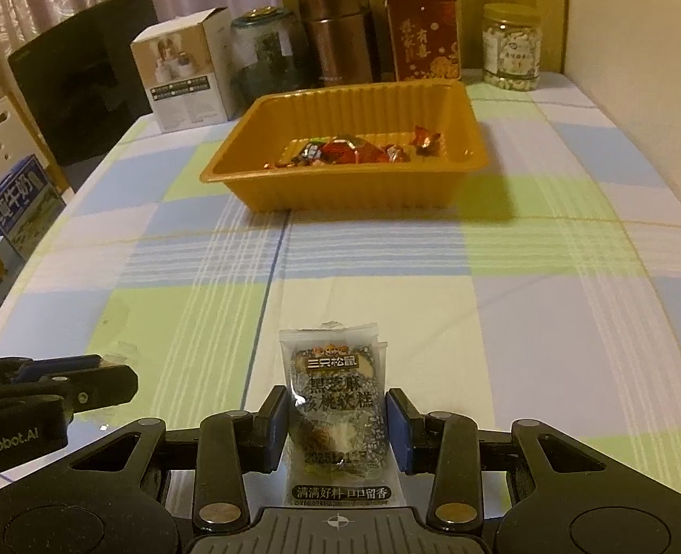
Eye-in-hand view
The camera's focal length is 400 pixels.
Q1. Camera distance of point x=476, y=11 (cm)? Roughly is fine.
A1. I'd estimate 56 cm.

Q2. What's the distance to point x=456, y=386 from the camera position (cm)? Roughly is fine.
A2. Depth: 25 cm.

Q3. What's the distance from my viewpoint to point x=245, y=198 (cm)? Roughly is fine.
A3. 40 cm or so.

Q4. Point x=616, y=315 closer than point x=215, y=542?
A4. no

